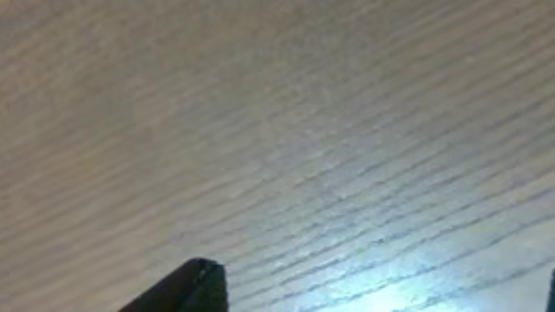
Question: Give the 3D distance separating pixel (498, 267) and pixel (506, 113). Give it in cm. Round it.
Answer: 5cm.

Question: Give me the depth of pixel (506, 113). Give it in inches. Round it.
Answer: 8in.

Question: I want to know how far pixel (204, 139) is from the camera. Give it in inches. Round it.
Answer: 10in.

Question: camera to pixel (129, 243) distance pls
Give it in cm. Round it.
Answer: 26cm.

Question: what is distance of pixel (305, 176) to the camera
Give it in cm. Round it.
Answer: 24cm.

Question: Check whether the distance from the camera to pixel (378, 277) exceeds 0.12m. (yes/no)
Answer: Yes.

